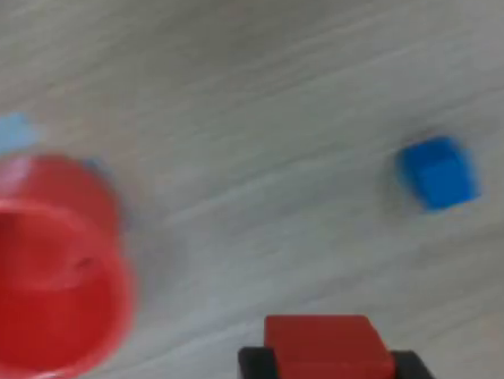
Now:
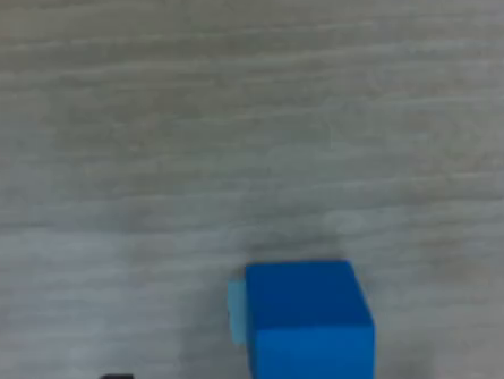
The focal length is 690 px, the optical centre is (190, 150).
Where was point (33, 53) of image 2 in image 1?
[286, 83]
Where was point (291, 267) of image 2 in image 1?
[421, 146]
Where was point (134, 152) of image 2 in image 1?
[337, 114]
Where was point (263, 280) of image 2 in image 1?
[410, 154]
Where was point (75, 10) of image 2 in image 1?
[300, 61]
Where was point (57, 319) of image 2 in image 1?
[316, 202]
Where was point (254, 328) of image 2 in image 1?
[414, 173]
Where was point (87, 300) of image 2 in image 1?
[329, 188]
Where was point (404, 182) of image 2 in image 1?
[463, 92]
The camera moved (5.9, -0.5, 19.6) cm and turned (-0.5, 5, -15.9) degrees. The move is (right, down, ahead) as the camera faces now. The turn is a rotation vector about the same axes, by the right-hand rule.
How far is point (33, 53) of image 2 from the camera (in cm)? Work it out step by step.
Match in image 1: (286, 83)
Lens distortion: small
Corrected for the turn = (286, 83) rotated by (0.5, -5, 15.9) degrees = (241, 98)
Shift in x = 241 - 33 = 208 px
Pixels from centre = 241 - 190 = 51 px
Depth = (focal length × move right - pixels from centre × move ahead) / shift = (690 × 5.9 - 51 × 19.6) / 208 = (4071 - 999.6) / 208 = 3071.4 / 208 = 14.8 cm
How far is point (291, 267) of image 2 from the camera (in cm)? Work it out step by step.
Match in image 1: (421, 146)
Lens distortion: small
Corrected for the turn = (421, 146) rotated by (0.5, -5, 15.9) degrees = (350, 194)
Shift in y = 194 - 267 = -73 px
Pixels from centre = 194 - 150 = 44 px
Depth = (focal length × move down - pixels from centre × move ahead) / shift = (690 × (-0.5) - 44 × 19.6) / (-73) = (-345 - 862.4) / (-73) = -1207.4 / (-73) = 16.5 cm
